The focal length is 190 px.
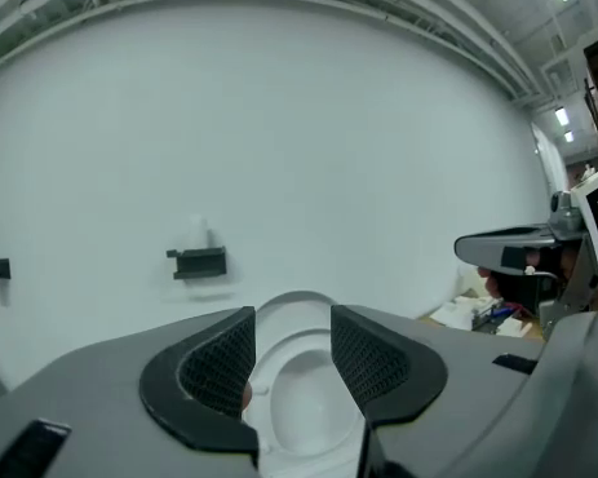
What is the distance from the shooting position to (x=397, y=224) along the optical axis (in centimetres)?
81.2

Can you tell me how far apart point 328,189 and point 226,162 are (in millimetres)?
391

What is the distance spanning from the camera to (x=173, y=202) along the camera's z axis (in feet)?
1.884

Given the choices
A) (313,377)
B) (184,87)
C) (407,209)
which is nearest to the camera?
(313,377)

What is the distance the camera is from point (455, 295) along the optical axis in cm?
92.8

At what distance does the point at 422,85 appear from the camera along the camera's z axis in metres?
0.913

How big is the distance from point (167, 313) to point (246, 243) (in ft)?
1.204

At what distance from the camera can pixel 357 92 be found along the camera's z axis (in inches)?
30.21

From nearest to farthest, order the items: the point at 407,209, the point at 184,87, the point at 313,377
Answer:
the point at 313,377, the point at 184,87, the point at 407,209

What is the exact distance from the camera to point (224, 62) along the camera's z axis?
23.41 inches

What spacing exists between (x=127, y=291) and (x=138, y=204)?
0.996 feet

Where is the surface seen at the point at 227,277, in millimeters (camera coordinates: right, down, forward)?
(-235, 131, 628)

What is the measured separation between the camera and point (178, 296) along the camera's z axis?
0.584 metres

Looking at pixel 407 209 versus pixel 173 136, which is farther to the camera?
pixel 407 209

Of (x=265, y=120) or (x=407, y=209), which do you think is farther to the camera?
(x=407, y=209)

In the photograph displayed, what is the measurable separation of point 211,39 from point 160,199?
2.594ft

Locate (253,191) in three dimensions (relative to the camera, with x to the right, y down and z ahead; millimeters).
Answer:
(-157, -162, 647)

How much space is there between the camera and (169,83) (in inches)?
21.22

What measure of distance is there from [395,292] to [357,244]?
11.68 inches

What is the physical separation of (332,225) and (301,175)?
222 mm

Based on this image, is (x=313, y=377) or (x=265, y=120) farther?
(x=265, y=120)

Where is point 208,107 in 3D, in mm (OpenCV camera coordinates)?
(-344, -492, 591)

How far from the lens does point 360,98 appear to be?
2.535 ft
